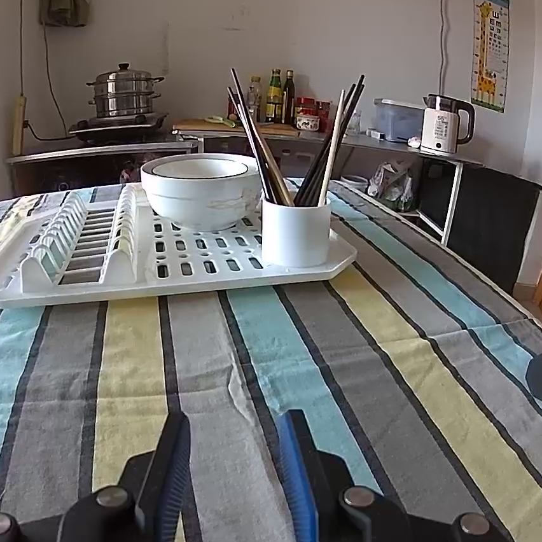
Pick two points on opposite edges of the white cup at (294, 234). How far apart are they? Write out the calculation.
Real size ≈ 6.3 cm
Edges: (262, 233), (328, 236)
Size in the image = sqrt((328 - 262)^2 + (236 - 233)^2) = 66 px
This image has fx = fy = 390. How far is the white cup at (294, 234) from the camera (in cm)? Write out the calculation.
Depth = focal length * real size / size in the image = 390 * 6.3 / 66 = 37.2 cm
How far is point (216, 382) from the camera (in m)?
0.25
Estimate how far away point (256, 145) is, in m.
0.36
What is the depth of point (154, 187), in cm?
40.3
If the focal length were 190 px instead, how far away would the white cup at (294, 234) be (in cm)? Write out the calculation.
Depth = focal length * real size / size in the image = 190 * 6.3 / 66 = 18.1 cm
